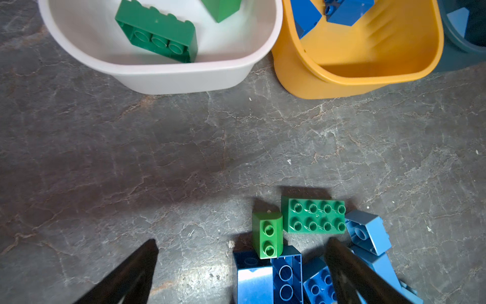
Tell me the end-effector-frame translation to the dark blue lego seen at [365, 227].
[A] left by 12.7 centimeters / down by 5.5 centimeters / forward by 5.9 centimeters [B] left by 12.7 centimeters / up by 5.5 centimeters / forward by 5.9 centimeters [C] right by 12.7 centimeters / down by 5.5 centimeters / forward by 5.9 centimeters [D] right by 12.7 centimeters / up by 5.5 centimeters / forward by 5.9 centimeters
[C]
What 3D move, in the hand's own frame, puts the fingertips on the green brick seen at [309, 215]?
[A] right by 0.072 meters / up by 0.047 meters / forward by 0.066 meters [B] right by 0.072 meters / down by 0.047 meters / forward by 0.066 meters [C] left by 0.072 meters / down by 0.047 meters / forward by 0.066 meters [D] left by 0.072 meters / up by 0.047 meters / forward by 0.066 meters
[B]
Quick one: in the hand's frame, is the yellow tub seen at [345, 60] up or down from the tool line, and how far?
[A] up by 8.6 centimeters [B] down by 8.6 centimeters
[A]
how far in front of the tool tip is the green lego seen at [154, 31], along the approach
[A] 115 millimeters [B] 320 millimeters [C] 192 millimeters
[A]
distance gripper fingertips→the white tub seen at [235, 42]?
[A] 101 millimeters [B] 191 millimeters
[B]
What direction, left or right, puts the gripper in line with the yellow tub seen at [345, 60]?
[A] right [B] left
[A]
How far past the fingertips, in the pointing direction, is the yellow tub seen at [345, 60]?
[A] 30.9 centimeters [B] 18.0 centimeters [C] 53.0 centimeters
[B]
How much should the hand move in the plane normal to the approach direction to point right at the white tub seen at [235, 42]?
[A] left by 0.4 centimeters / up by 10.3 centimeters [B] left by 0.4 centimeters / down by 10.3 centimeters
[A]
